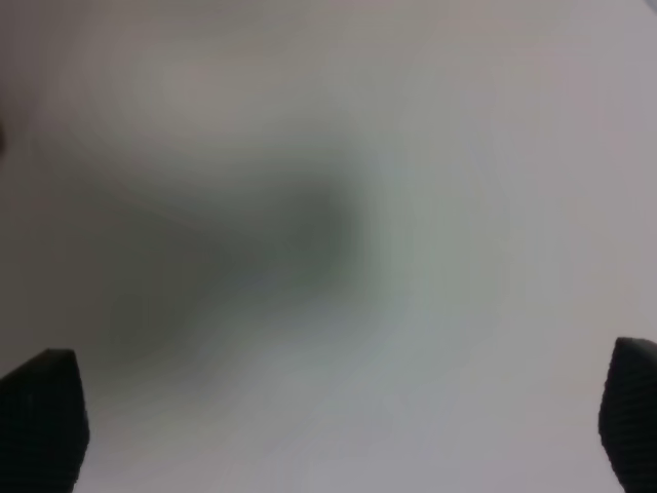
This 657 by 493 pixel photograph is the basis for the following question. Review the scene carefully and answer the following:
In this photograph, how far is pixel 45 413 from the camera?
104 millimetres

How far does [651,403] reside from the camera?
0.347 ft

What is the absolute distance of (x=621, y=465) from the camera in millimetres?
116

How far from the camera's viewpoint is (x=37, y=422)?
10.2 cm

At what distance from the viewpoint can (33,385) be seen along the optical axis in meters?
0.102
